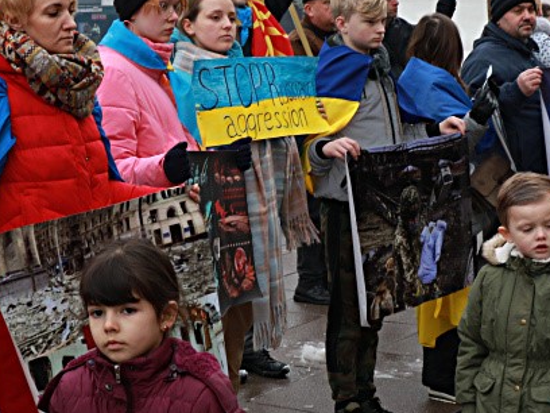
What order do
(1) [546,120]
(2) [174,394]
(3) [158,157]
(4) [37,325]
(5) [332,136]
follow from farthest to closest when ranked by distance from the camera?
(1) [546,120]
(5) [332,136]
(3) [158,157]
(4) [37,325]
(2) [174,394]

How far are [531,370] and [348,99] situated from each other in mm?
1843

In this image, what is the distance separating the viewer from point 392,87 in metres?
5.30

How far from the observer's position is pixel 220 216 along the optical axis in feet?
14.8

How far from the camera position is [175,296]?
282 centimetres

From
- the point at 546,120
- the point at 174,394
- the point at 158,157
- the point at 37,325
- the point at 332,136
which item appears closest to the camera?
the point at 174,394

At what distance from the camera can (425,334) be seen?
568 cm

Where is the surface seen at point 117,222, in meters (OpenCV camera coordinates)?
(-0.47, 0.05, 3.65)

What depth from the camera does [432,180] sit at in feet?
17.1

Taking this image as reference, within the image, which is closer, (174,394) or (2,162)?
(174,394)

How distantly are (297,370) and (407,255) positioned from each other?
5.05ft

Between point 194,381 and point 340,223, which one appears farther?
point 340,223

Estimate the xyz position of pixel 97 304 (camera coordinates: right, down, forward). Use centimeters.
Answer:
(-40, 22, 275)

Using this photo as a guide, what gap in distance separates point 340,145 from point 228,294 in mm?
748

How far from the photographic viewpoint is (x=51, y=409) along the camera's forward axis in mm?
2824

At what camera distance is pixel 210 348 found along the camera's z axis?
3.88m

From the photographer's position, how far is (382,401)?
5.82 meters

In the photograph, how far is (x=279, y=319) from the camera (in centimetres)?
492

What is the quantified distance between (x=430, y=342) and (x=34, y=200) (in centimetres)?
262

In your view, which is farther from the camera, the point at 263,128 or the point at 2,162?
the point at 263,128

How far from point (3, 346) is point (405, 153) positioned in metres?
2.15

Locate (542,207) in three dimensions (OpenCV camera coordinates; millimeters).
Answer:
(783, 2, 3585)

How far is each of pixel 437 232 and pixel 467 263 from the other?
0.27 m
